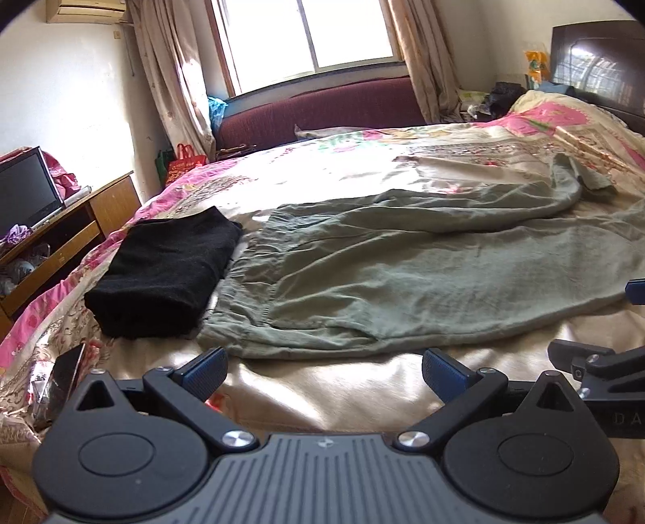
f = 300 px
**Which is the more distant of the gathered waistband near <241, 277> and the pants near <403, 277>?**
the gathered waistband

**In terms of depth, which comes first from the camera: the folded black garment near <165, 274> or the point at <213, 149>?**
the folded black garment near <165, 274>

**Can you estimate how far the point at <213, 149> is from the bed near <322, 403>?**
242.6 centimetres

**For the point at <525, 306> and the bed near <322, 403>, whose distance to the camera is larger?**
the point at <525, 306>

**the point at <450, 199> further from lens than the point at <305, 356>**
yes

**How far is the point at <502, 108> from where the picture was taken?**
121.6 centimetres

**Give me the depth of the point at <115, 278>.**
35.5 centimetres

